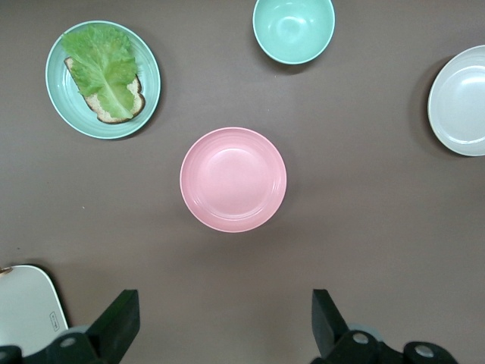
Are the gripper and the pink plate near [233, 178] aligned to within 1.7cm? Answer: no
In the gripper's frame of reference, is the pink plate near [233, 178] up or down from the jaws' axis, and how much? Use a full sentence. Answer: In the tool frame, the vertical correction needed to align with the pink plate near [233, 178] is 1.6in up.
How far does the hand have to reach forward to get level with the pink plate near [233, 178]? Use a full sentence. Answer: Along where the gripper points, the separation between its tips and the pink plate near [233, 178] is 16.0in.
